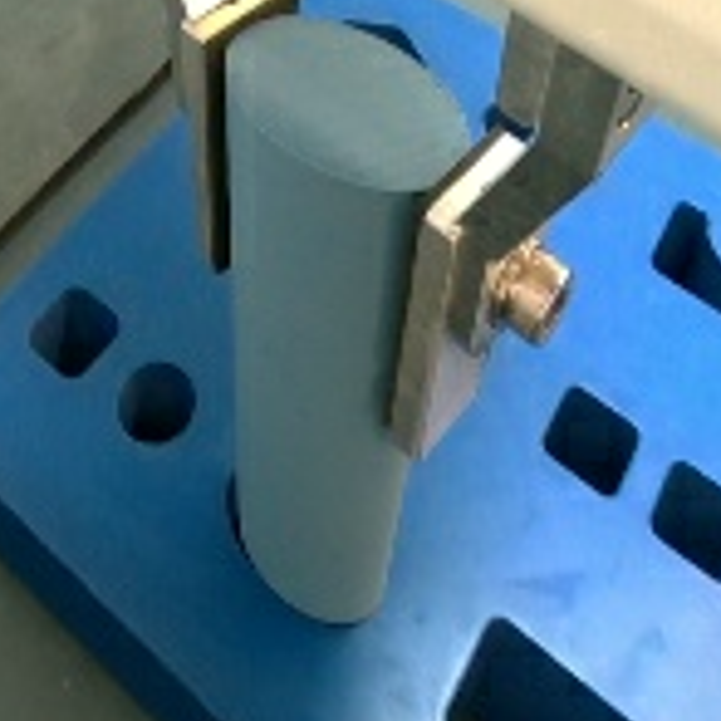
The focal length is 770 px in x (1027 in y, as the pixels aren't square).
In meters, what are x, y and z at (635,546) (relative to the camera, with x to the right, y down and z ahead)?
(0.074, 0.038, 0.214)

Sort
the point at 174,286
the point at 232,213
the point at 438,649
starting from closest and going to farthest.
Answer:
the point at 232,213 < the point at 438,649 < the point at 174,286

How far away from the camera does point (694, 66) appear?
72 millimetres

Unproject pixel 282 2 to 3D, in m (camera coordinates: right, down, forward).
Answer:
(-0.014, -0.048, 0.143)

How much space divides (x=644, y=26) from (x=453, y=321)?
0.184 feet

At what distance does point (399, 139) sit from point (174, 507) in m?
0.11

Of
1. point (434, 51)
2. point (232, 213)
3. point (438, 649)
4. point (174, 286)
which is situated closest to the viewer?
point (232, 213)

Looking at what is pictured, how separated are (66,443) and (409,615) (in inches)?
3.99

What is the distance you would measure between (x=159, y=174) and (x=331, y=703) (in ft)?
0.50

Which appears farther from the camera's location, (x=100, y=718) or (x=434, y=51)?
(x=434, y=51)

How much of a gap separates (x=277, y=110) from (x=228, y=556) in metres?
0.10

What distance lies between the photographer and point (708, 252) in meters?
0.28

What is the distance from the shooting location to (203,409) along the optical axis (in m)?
0.22

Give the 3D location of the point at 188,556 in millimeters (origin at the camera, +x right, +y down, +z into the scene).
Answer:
(-45, 39, 196)

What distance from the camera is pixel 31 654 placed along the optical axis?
0.742ft

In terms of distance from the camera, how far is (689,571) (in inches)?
8.35

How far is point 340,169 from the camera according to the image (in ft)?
0.40

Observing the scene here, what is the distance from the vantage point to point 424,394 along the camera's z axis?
134 mm

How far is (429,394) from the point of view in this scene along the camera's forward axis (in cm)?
13.4

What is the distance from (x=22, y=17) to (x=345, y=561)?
0.794 feet

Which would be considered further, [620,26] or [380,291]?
[380,291]

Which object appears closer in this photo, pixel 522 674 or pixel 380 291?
pixel 380 291

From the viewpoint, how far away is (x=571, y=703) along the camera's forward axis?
0.20 m
